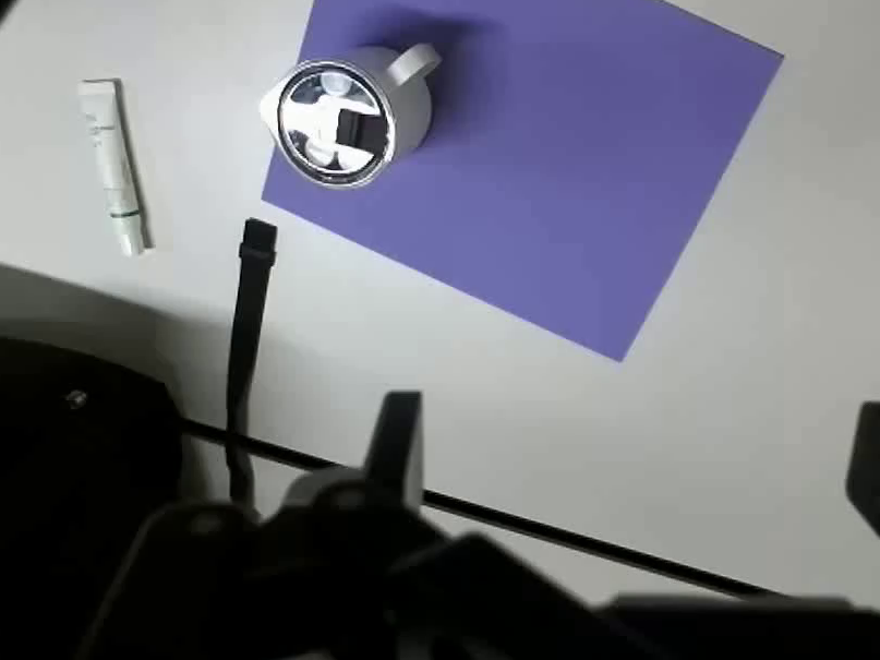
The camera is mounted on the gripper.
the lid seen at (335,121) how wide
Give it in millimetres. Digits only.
79

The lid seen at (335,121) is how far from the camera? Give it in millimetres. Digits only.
529

